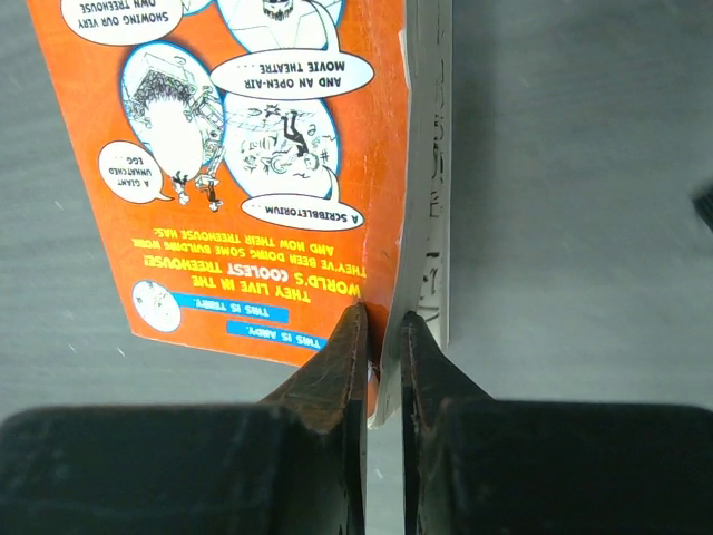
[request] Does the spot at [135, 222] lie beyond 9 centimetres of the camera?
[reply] Yep.
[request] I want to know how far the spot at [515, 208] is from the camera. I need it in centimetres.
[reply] Around 15.2 centimetres.
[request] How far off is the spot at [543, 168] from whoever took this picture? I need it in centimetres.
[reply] Around 14.4 centimetres.
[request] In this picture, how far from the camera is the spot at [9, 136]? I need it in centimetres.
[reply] Around 22.2 centimetres.
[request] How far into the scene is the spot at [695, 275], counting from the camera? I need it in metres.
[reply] Around 0.139 metres.
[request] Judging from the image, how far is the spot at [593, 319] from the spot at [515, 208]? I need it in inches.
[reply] Around 1.9 inches.
